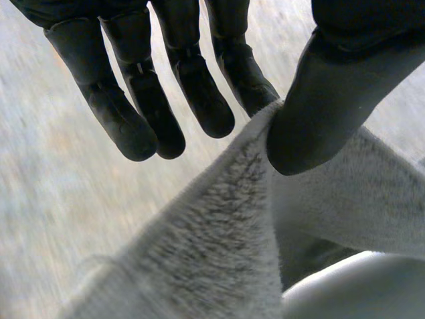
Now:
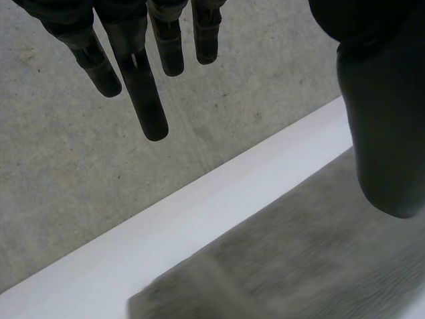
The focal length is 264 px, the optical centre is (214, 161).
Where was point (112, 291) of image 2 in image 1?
out of view
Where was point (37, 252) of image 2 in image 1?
out of view
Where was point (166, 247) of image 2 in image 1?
out of view
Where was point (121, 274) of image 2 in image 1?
out of view
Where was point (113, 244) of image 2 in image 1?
out of view
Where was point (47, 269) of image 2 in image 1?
out of view
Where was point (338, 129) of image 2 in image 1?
out of view
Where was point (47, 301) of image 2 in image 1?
out of view
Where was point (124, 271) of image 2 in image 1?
out of view
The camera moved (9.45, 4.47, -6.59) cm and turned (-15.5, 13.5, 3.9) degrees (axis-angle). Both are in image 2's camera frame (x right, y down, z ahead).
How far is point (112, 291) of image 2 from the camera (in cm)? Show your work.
In image 1: out of view, so can't triangulate
Depth by eye ≈ 37.2 cm
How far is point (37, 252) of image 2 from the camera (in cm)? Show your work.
In image 1: out of view, so can't triangulate
Depth by eye ≈ 55.9 cm
